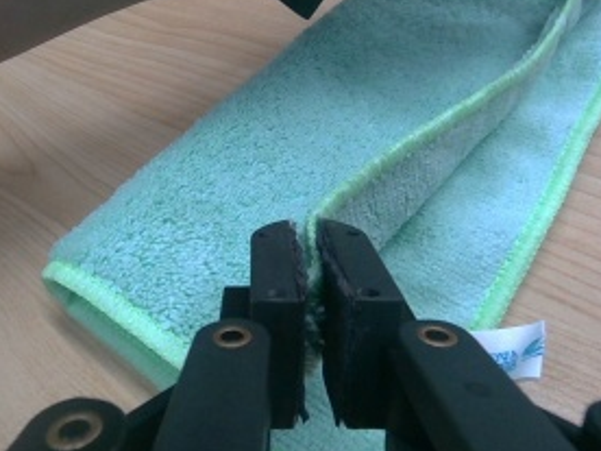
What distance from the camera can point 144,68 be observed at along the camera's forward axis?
0.823 feet

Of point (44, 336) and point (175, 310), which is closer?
point (175, 310)

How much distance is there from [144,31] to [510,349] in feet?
0.858

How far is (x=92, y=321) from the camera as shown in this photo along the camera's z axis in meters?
0.141

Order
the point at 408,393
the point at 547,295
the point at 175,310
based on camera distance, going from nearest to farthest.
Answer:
the point at 408,393 → the point at 175,310 → the point at 547,295

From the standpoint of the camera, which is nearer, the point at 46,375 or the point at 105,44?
the point at 46,375

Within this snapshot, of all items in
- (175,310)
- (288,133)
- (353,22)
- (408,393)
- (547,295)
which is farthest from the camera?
(353,22)

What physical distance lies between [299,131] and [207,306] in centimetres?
8.9

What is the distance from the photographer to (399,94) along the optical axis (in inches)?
7.66

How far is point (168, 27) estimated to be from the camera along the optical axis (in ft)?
0.919

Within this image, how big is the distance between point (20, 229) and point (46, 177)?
3.0 centimetres

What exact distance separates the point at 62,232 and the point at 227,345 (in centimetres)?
13.7

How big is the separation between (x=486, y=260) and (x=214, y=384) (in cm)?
10.0

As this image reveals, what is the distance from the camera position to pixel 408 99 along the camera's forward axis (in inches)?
7.57

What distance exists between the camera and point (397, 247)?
0.145 metres

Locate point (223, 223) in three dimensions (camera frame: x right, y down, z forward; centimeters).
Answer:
(-2.6, -0.1, 15.4)

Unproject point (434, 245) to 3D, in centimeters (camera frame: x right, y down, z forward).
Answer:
(4.0, 0.6, 14.5)

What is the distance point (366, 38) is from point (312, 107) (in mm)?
52

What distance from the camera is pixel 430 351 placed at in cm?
6.7

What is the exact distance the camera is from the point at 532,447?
50 mm

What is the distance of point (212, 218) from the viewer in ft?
0.515

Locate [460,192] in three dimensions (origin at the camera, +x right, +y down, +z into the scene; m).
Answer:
(0.054, -0.011, 0.165)

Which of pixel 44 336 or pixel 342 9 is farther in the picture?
pixel 342 9
